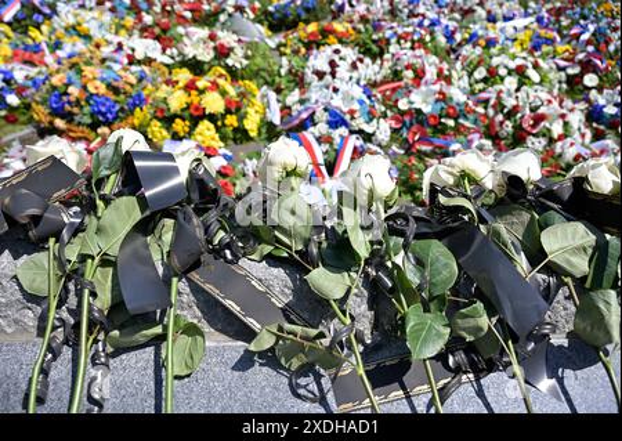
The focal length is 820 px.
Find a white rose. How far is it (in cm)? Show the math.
Pixel: (57, 151)
Edge pixels: (26, 147), (86, 158)
Span in the image = √((86 - 26)² + (158 - 147)²) = 61 px
Real span ≈ 6.6 cm
Depth = focal length × real span / span in the image = 820 × 6.6 / 61 = 88.7 cm
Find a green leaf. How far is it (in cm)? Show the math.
Pixel: (187, 347)
Edge pixels: (185, 375), (188, 321)
Span in the image = √((188 - 185)² + (375 - 321)²) = 54 px
Real span ≈ 5.2 cm
Depth = focal length × real span / span in the image = 820 × 5.2 / 54 = 79.0 cm
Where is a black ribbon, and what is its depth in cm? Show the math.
Pixel: (134, 244)
Edge pixels: (137, 313), (154, 152)
Span in the image = √((154 - 137)² + (313 - 152)²) = 162 px
Real span ≈ 16.0 cm
Depth = focal length × real span / span in the image = 820 × 16.0 / 162 = 81.0 cm
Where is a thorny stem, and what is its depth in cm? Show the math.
Pixel: (49, 328)
Edge pixels: (32, 412), (55, 239)
Span in the image = √((55 - 32)² + (412 - 239)²) = 175 px
Real span ≈ 16.8 cm
Depth = focal length × real span / span in the image = 820 × 16.8 / 175 = 78.7 cm
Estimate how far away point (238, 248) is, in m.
0.84
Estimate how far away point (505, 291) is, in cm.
78.3
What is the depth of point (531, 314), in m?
0.78
